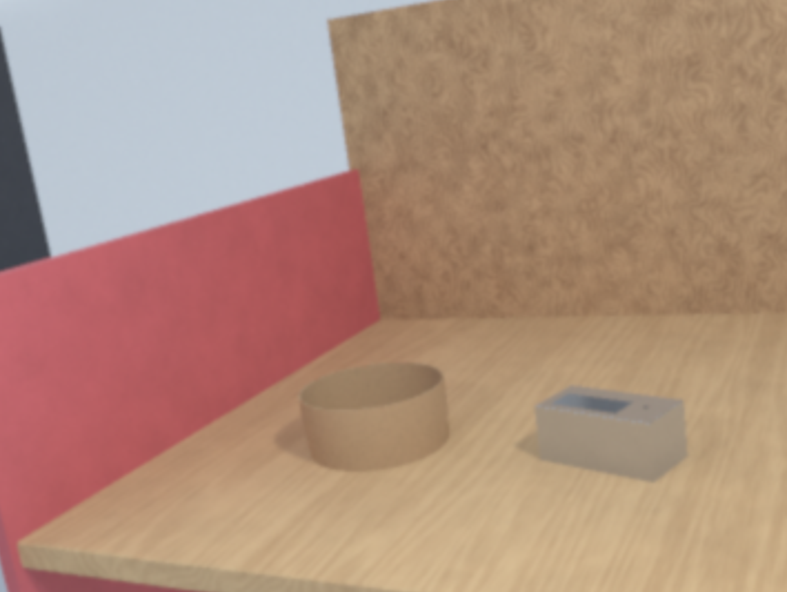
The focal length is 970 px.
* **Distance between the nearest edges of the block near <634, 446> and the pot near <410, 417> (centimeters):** 12 cm
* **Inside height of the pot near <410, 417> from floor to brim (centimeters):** 7 cm
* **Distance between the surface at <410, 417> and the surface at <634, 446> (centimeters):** 25 cm
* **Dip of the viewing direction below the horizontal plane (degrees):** 12°
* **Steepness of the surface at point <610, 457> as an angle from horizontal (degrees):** 90°
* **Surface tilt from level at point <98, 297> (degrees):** 90°
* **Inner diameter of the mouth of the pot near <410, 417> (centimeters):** 17 cm
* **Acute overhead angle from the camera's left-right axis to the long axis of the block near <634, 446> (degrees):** 43°
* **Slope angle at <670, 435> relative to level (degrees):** 90°
